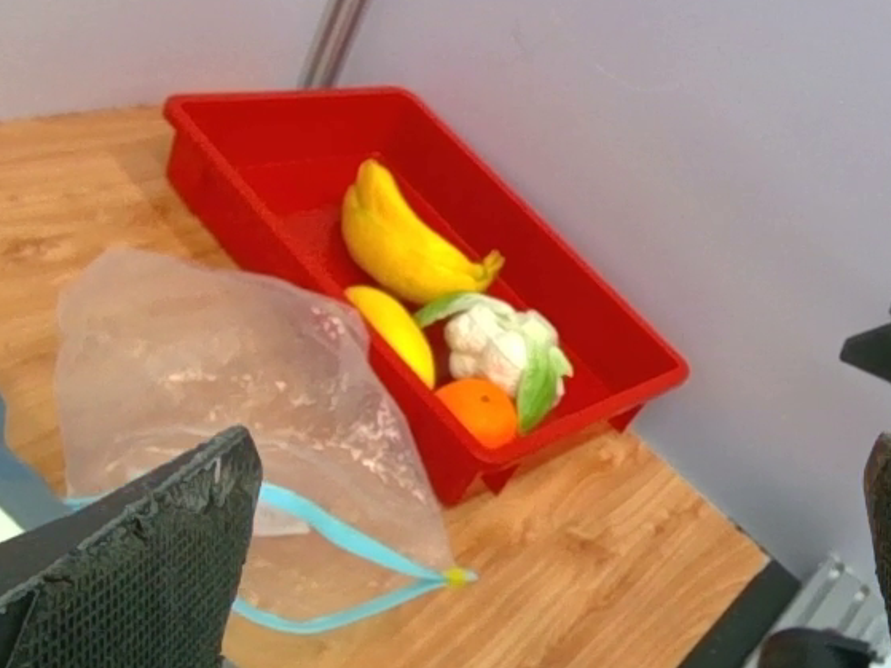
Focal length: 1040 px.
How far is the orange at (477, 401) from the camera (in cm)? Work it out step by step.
Actual size ≈ 6.3 cm
Edge pixels: (457, 379), (512, 439)
Size in the image = sqrt((512 - 457)^2 + (439 - 379)^2) = 81 px
Distance from the camera = focal length * actual size / size in the image = 1040 * 6.3 / 81 = 80.9 cm
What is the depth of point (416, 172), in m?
1.056
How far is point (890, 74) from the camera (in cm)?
83.8
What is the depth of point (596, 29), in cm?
96.5
